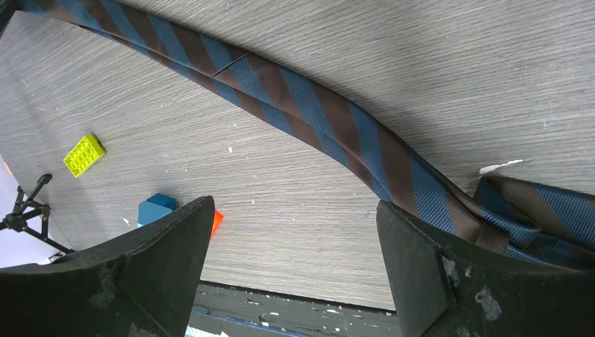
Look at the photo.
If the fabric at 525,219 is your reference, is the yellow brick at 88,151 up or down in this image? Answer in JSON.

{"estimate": "up"}

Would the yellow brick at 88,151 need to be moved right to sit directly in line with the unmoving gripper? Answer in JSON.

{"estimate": true}

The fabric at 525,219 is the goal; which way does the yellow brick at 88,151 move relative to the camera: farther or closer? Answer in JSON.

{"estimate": "closer"}

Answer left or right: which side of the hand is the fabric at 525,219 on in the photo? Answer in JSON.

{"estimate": "right"}

